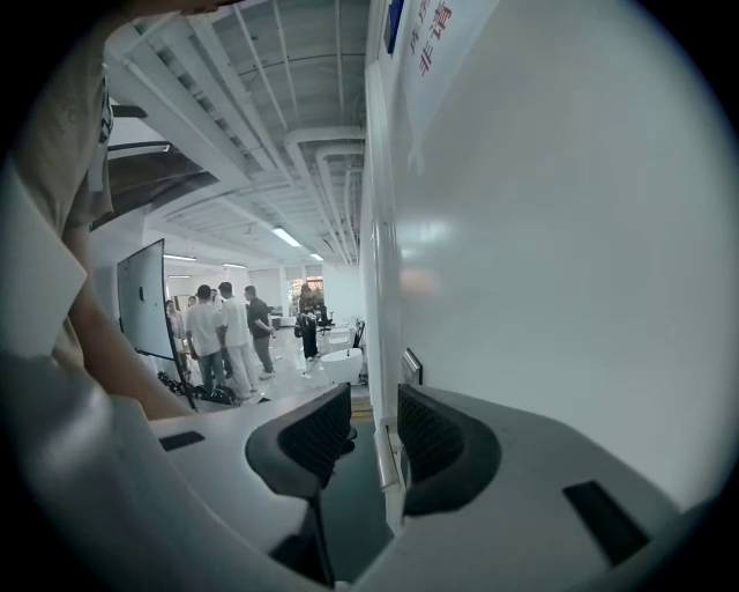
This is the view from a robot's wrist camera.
### closer to camera: the surface at x=245, y=168 or the pale bar at x=382, y=452?
The pale bar at x=382, y=452

### What's the camera depth reading for the surface at x=348, y=313? [feet]
14.3 feet

### From the camera, how far is the surface at x=244, y=186? [feet]
4.4 feet

